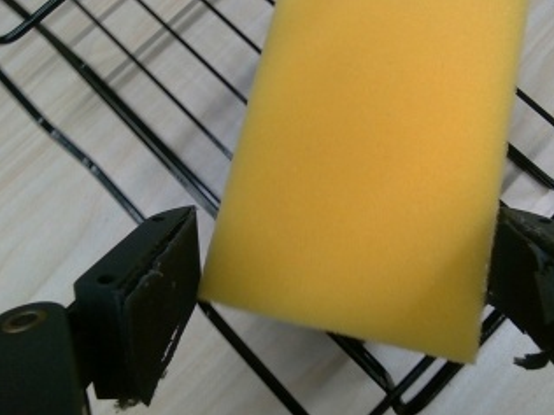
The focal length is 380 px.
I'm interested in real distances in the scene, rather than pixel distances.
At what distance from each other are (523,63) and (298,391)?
6.81 inches

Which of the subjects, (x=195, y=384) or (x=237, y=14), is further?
(x=237, y=14)

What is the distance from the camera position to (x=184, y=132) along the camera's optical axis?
0.18 meters

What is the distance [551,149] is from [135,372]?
0.17 metres

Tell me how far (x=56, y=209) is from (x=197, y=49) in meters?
0.10

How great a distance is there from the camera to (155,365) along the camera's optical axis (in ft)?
0.25

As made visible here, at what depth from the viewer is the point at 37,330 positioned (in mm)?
64

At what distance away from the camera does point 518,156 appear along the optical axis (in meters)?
0.15

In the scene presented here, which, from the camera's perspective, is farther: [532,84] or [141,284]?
[532,84]

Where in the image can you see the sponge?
[370, 163]

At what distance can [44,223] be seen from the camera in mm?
178

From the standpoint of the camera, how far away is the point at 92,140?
0.599 ft

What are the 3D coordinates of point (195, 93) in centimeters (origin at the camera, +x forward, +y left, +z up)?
(18.0, 3.7, 5.3)

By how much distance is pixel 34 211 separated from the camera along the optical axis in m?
0.18

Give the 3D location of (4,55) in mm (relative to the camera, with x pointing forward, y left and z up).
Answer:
(197, 133, 75)

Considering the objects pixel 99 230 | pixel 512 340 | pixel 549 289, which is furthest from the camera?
pixel 99 230

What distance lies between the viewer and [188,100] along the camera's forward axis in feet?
0.59

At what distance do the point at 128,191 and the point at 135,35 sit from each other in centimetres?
7.8
